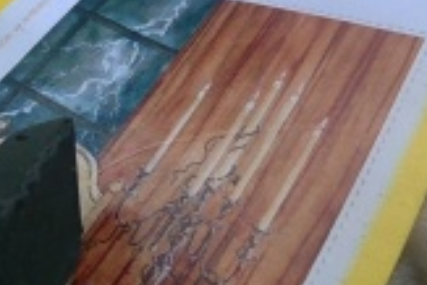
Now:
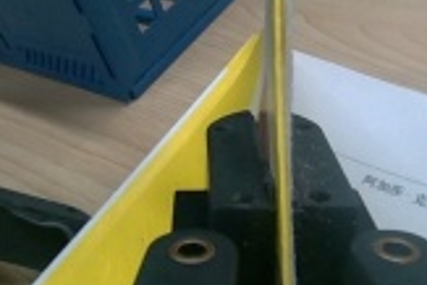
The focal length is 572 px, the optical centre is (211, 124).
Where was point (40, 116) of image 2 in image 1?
out of view
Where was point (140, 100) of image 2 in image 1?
out of view
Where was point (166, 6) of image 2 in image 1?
out of view
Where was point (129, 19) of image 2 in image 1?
out of view
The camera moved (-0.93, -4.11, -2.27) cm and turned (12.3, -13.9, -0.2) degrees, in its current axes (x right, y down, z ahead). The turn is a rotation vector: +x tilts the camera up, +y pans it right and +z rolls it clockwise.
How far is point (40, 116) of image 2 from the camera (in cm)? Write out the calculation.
In image 1: out of view, so can't triangulate
Estimated depth ≈ 28.1 cm
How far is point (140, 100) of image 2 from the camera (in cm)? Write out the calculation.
In image 1: out of view, so can't triangulate
Estimated depth ≈ 26.8 cm
